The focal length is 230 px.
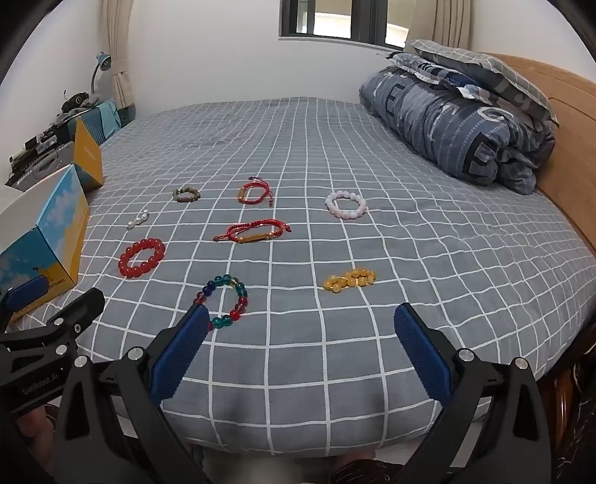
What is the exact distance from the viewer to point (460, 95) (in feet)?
1.474

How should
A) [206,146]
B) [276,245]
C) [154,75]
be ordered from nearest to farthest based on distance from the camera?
[276,245]
[206,146]
[154,75]

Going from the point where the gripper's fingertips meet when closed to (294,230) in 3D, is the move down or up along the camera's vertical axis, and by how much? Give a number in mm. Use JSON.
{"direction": "up", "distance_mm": 53}

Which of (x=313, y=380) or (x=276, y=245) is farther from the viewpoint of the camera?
(x=276, y=245)

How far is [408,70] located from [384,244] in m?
0.830

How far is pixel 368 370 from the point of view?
16.7 cm

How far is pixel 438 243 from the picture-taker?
0.297m

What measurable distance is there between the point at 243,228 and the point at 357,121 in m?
0.856

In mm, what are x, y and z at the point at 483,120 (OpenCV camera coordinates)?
(443, -303, 377)

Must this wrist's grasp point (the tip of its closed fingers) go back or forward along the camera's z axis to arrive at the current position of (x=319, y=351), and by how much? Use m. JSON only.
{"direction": "forward", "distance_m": 0.051}

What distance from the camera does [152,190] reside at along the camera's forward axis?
1.302ft

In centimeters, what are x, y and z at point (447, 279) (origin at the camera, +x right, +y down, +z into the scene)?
(18.1, 4.7, 24.8)

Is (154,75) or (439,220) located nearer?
(439,220)

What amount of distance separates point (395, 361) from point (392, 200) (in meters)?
0.288

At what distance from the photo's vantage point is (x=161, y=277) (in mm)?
231

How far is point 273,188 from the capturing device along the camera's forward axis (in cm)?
40.1

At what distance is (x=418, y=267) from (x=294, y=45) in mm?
1246

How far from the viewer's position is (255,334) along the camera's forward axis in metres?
0.190

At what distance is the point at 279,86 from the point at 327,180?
0.957m

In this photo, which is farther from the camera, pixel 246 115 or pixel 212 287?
pixel 246 115

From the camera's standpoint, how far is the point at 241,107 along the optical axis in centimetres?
100.3

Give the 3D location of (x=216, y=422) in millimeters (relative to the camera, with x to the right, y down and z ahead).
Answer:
(-69, 141, 129)

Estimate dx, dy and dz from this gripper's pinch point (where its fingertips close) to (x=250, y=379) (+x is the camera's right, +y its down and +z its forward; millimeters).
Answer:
(-46, 75, 31)

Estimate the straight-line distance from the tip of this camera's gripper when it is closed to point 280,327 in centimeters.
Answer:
8.1

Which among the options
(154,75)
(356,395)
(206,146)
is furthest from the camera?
(154,75)

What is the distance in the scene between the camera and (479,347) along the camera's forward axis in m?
0.166

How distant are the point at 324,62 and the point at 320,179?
97.9 centimetres
